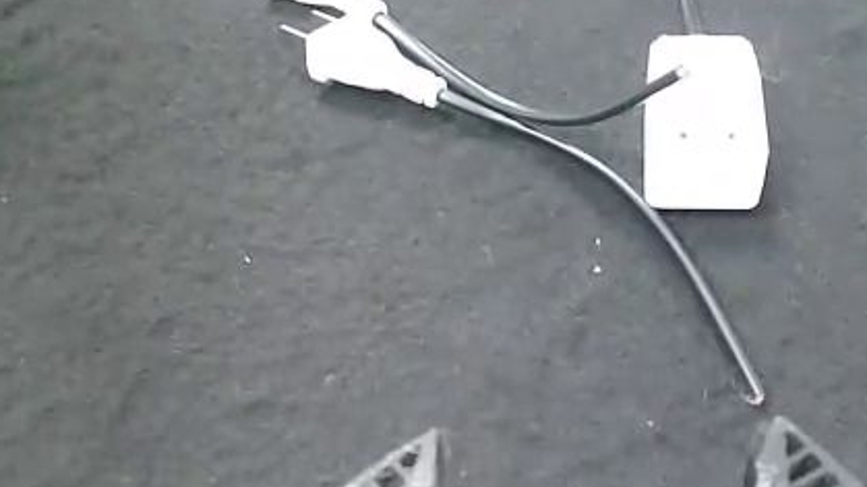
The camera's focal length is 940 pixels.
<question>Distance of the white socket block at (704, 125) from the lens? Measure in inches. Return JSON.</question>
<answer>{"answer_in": 9.2}</answer>
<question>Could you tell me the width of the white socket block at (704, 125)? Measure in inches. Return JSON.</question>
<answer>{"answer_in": 1.2}</answer>
